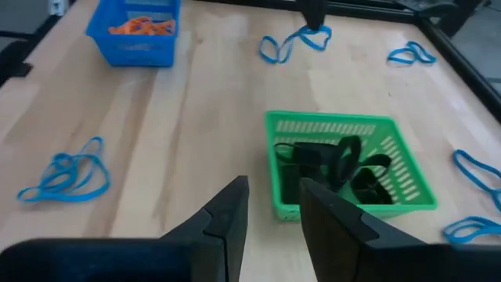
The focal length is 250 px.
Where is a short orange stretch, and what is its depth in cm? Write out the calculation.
Position in the image: (142, 27)
Edges: (121, 25), (174, 25)
Apparent size = 174 - 121 = 53 px
Physical size: about 7.9 cm
Depth = focal length * physical size / apparent size = 250 * 7.9 / 53 = 37.3 cm
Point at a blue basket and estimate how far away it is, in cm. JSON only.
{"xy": [127, 50], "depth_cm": 34.6}
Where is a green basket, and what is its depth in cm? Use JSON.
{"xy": [293, 126], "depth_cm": 28.6}
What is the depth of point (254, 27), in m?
0.489
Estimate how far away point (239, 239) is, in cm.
7.8
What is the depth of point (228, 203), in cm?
7.7
